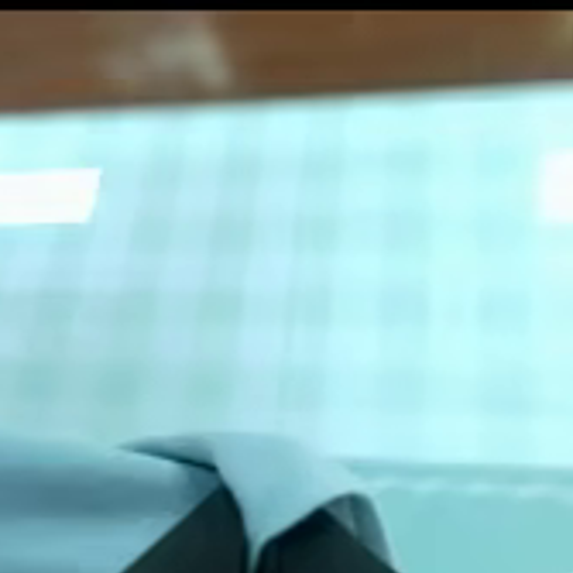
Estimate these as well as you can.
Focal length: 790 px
please estimate depth for the spot at pixel (272, 108)
A. 50 centimeters B. 33 centimeters C. 115 centimeters D. 76 centimeters
Answer: D.
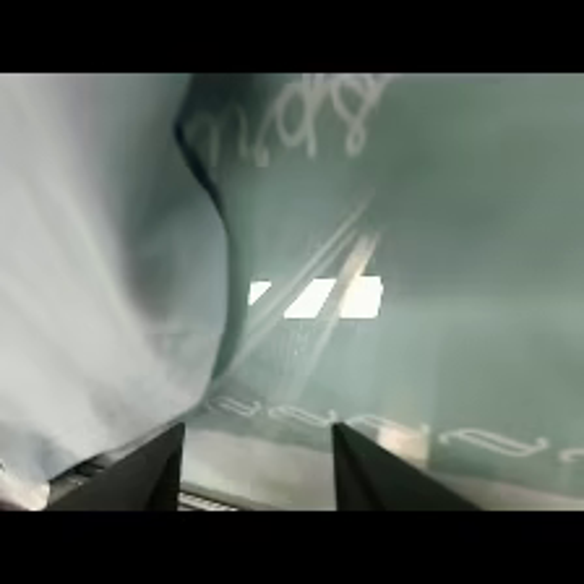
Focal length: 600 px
please estimate depth for the spot at pixel (147, 486)
A. 15 centimeters B. 3 centimeters C. 2 centimeters D. 7 centimeters
Answer: A.
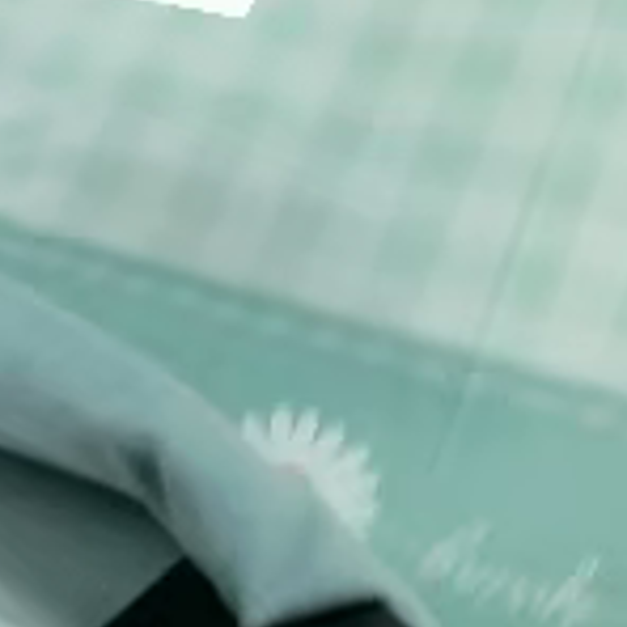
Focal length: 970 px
please estimate depth for the spot at pixel (175, 620)
A. 14 centimeters B. 8 centimeters C. 40 centimeters D. 24 centimeters
Answer: A.
